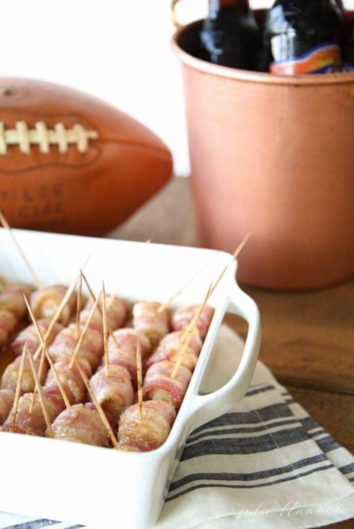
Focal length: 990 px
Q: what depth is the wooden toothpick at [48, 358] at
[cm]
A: About 50.4 cm from the camera.
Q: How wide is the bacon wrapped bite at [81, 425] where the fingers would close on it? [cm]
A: Around 2.7 cm across.
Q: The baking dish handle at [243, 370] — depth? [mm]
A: About 487 mm from the camera.
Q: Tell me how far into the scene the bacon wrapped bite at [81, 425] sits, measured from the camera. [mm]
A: 488 mm.
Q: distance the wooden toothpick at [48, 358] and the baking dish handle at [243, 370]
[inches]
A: Around 3.9 in.
